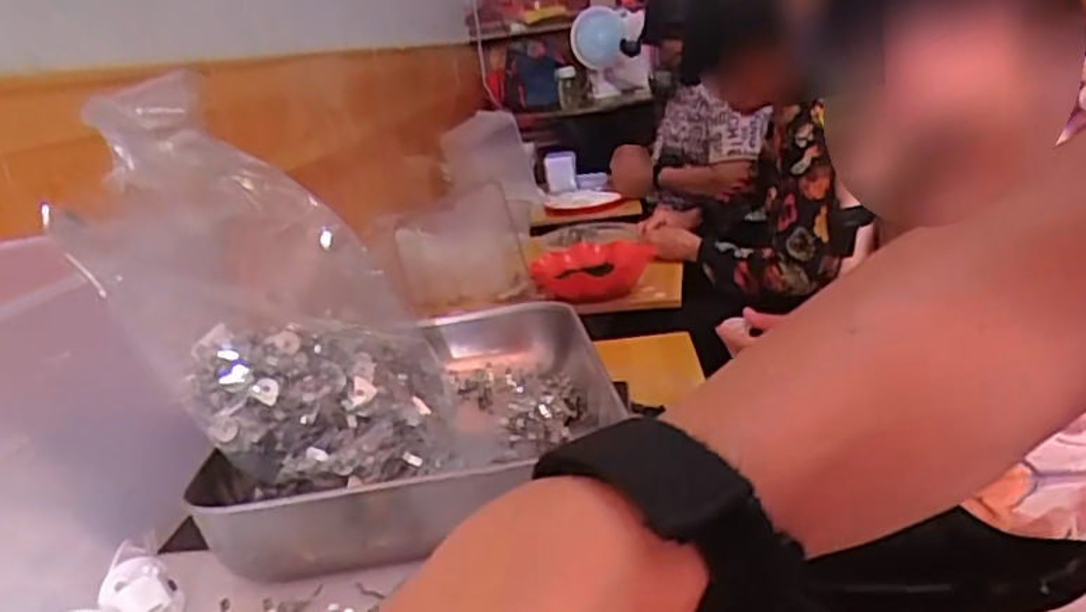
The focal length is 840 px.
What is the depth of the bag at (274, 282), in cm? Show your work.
Edge pixels: (94, 96), (391, 478)
Real size ≈ 24.0 cm
Size in the image = sqrt((391 - 94)^2 + (478 - 96)^2) = 484 px
Depth = focal length * real size / size in the image = 840 * 24.0 / 484 = 41.7 cm
